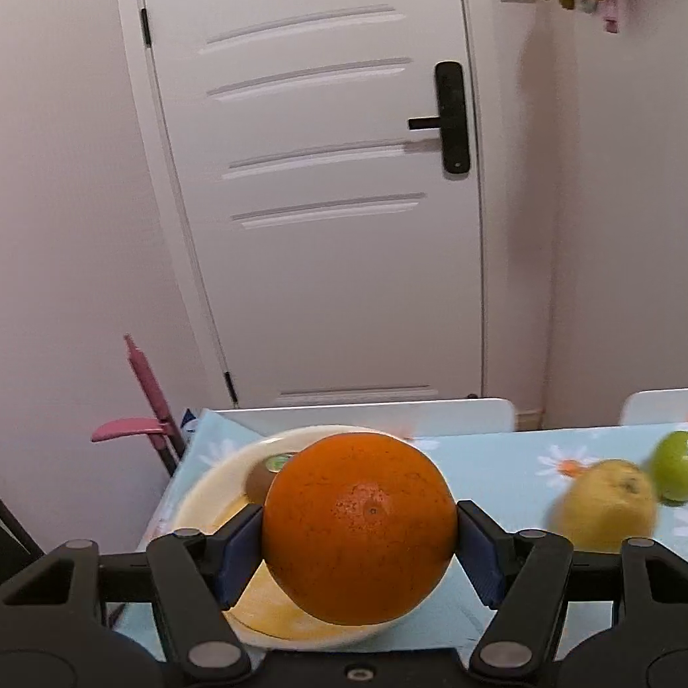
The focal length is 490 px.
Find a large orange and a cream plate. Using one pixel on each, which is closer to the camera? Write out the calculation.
Large orange: at (358, 538), depth ≈ 12.1 cm
Cream plate: at (266, 618), depth ≈ 29.1 cm
Depths: 12.1 < 29.1
Answer: large orange
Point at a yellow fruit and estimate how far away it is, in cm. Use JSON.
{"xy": [611, 505], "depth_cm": 27.3}
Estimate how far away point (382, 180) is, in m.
1.103
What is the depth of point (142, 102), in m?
0.987
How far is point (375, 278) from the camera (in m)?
1.256
